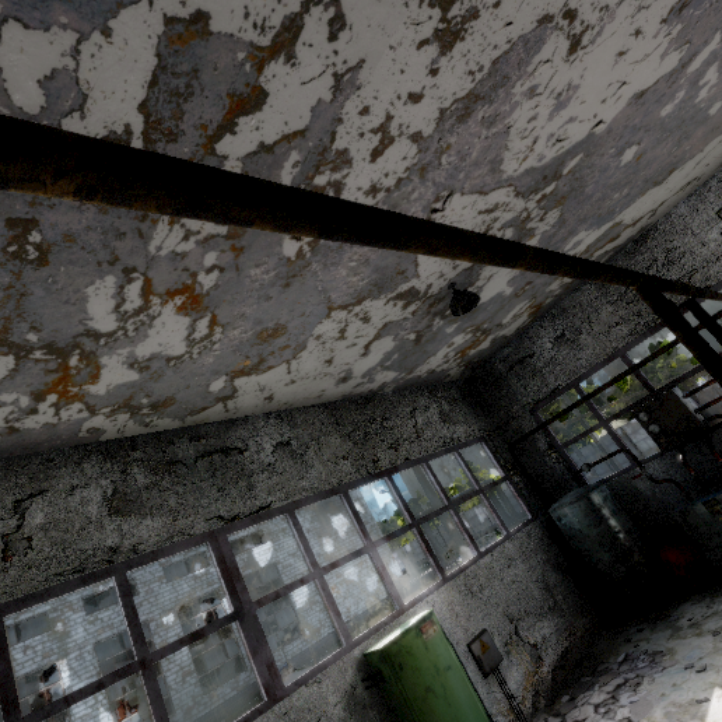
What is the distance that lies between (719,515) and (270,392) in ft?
29.5

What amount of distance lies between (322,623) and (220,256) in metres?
32.1

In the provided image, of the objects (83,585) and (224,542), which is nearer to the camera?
(83,585)

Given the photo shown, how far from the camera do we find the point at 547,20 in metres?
4.36

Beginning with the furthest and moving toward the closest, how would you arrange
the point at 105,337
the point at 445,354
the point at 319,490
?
the point at 445,354
the point at 319,490
the point at 105,337

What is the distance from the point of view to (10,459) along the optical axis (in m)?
5.66

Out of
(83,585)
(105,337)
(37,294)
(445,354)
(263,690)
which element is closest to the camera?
(37,294)

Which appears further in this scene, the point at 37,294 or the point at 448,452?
the point at 448,452

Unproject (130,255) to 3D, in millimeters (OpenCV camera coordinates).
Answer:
(-2123, -956, 4118)

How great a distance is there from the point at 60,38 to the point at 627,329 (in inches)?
446

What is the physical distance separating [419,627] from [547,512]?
623 cm

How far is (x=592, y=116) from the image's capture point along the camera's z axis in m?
5.92

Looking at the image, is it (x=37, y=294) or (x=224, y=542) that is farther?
(x=224, y=542)

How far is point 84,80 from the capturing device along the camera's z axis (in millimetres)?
2903

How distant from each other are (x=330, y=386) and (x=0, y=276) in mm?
6043

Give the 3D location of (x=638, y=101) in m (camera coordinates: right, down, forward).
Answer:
(3.55, -3.30, 6.15)

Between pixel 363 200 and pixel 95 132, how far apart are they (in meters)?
2.68

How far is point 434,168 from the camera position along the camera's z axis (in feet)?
17.2

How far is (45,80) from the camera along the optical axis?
2.80m

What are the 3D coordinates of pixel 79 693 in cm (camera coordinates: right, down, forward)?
(-316, 372, 464)

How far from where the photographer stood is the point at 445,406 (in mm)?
12131

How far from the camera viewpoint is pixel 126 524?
5.95 metres

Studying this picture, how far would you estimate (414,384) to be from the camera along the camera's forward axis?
38.3 ft
